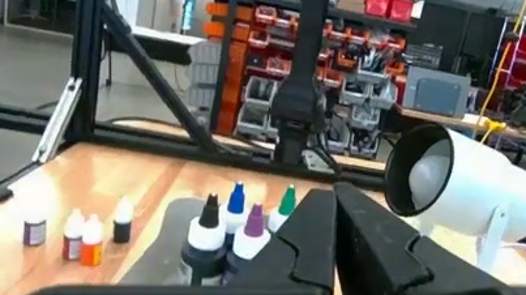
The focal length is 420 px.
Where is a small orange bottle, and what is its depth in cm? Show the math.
Position in the image: (90, 239)
Opposite edges: (92, 216), (92, 265)
Size in pixels = 265 - 216 = 49 px
True size ≈ 4.7 cm
Depth = focal length * true size / size in pixels = 420 * 4.7 / 49 = 40.3 cm
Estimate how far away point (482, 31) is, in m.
4.68
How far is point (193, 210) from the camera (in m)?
0.41
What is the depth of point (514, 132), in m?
2.36
